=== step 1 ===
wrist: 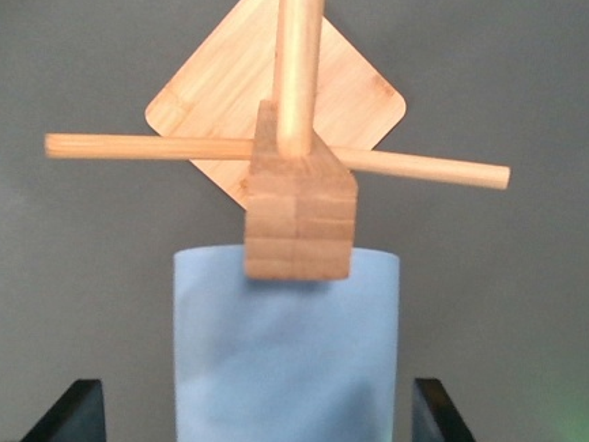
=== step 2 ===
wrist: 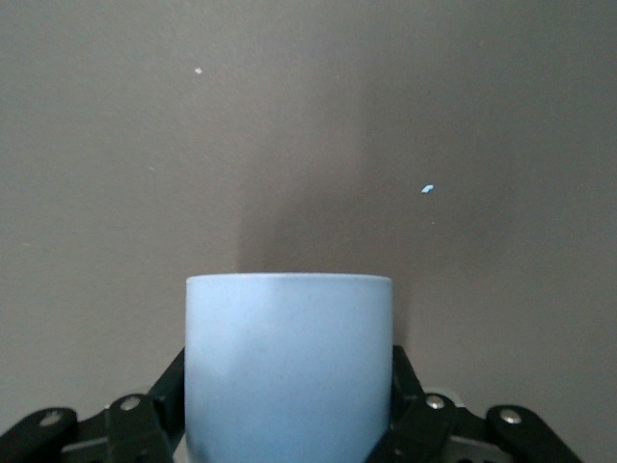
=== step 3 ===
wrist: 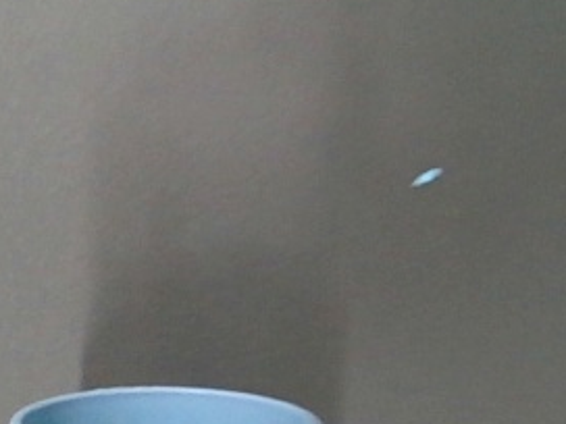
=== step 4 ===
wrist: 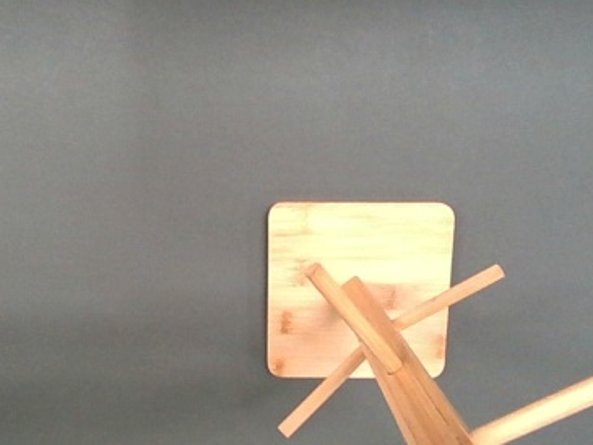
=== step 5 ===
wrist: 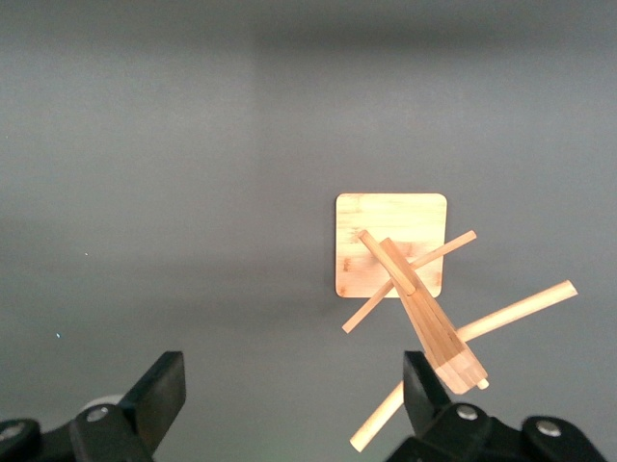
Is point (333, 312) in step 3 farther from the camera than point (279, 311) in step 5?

No

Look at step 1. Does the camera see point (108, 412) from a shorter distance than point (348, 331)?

No

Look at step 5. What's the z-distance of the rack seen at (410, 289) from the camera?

35 cm

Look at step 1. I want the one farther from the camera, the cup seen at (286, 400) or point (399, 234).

Point (399, 234)

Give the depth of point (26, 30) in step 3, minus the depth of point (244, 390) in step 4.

-33 cm

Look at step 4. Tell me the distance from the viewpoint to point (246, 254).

57 cm

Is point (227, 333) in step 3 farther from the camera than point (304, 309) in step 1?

Yes

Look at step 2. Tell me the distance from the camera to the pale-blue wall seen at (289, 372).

10 cm

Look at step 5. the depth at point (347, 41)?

52 cm

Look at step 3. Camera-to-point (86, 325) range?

25 cm

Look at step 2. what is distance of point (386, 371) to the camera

11 cm

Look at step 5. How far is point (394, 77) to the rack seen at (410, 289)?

33 cm

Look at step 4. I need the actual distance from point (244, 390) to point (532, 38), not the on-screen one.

40 cm

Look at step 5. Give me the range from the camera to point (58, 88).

55 cm

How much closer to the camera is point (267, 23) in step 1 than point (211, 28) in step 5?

10 cm

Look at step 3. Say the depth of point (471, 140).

27 cm

